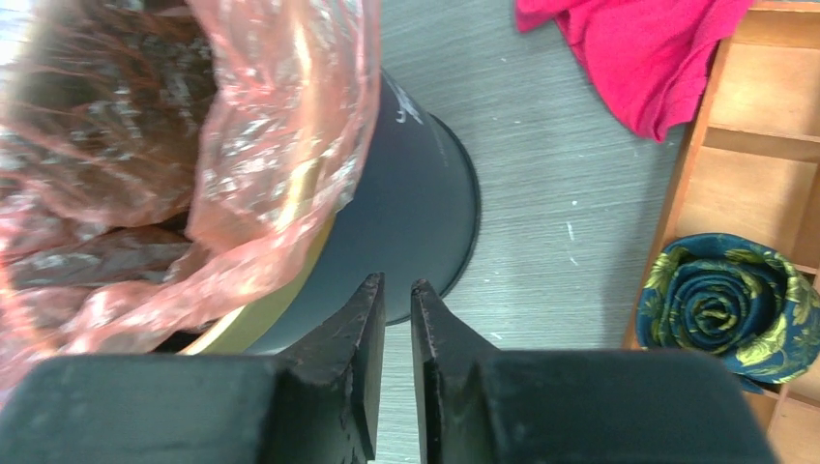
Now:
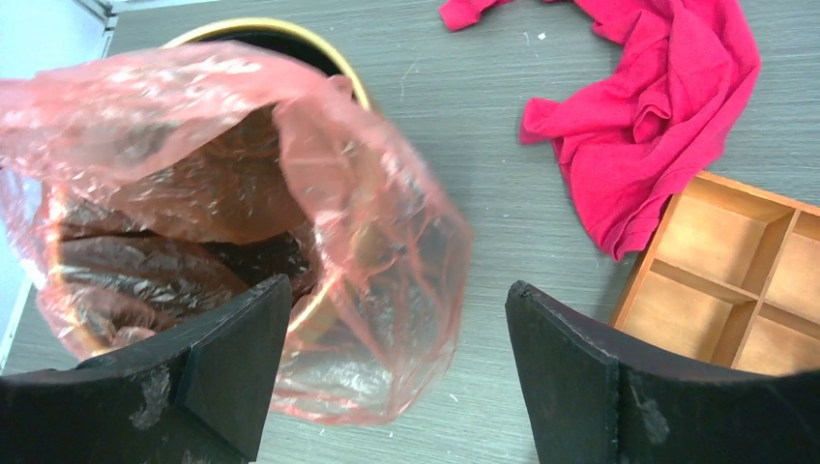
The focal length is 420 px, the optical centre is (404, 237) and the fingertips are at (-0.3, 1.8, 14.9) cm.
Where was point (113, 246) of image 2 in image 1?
[60, 258]
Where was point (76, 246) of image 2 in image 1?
[22, 266]
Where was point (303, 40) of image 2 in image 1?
out of view
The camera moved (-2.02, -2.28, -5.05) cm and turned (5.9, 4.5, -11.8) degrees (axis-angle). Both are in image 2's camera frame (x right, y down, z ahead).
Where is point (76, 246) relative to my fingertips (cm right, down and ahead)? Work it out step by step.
Same point in image 1: (22, 266)
Lens distortion: small
Without the rotation = (22, 266) rotated by (-5.9, -4.5, 11.8) degrees = (-46, 224)
Parallax in x = -46 − 76 = -122 px
Pixels from centre = -46 − 404 = -450 px
Depth = (focal length × move right − pixels from centre × move ahead) ÷ parallax = (420 × (-2.02) − (-450) × (-5.05)) ÷ (-122) = (-848.4 − 2272.5) ÷ (-122) = -3120.9 ÷ (-122) = 25.6 cm
Right of the camera ≈ -20.3 cm
Down from the camera ≈ 0.6 cm
Offset = (right, down, depth) − fingertips = (-20.3, 0.6, 25.6) − (-0.3, 1.8, 14.9) = (-20.0, -1.2, 10.7) cm
Is that point where the fingertips would close? no
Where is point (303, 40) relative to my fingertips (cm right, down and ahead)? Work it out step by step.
Same point in image 1: out of view, so can't triangulate
Depth by eye ≈ 24.8 cm
Right of the camera ≈ -6.1 cm
Down from the camera ≈ -11.8 cm
Offset = (right, down, depth) − fingertips = (-6.1, -11.8, 24.8) − (-0.3, 1.8, 14.9) = (-5.8, -13.6, 9.9) cm
Is that point where the fingertips would close? no
